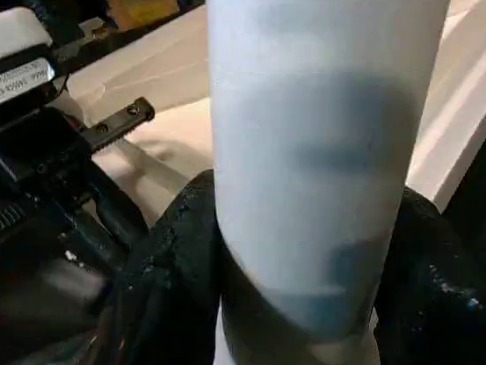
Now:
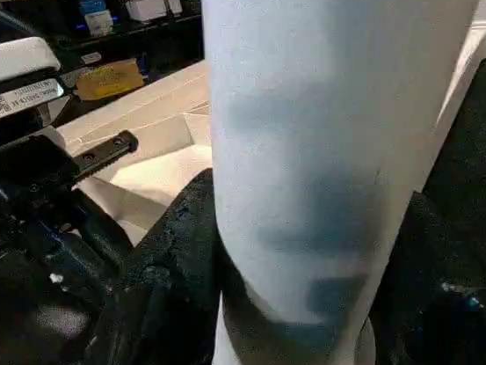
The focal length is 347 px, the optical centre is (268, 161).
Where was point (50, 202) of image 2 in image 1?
[63, 179]
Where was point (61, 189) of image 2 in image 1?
[72, 166]
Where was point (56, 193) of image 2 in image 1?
[68, 170]
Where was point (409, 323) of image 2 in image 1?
on the gripper
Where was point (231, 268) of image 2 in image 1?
on the gripper
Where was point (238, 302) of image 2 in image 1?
on the gripper
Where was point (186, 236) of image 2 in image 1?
on the gripper
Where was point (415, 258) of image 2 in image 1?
on the gripper
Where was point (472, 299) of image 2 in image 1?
on the gripper
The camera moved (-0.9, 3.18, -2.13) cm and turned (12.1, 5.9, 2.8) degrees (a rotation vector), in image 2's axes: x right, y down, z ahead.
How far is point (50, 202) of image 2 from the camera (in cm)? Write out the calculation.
Match in image 1: (63, 179)
Lens distortion: small
With the camera's turn undone = (63, 179) rotated by (-12.1, -5.9, -2.8) degrees = (5, 271)
Disparity in y = 271 - 202 = 69 px
Pixels from centre = 271 - 161 = 110 px
Depth = (focal length × move down - pixels from centre × move ahead) / disparity = (347 × 3.18 - 110 × (-2.13)) / 69 = (1103.46 - (-234.3)) / 69 = 1337.76 / 69 = 19.4 cm
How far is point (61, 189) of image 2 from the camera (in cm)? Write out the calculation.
Match in image 1: (72, 166)
Lens distortion: small
With the camera's turn undone = (72, 166) rotated by (-12.1, -5.9, -2.8) degrees = (17, 255)
Disparity in y = 255 - 189 = 66 px
Pixels from centre = 255 - 161 = 94 px
Depth = (focal length × move down - pixels from centre × move ahead) / disparity = (347 × 3.18 - 94 × (-2.13)) / 66 = (1103.46 - (-200.22)) / 66 = 1303.68 / 66 = 19.8 cm
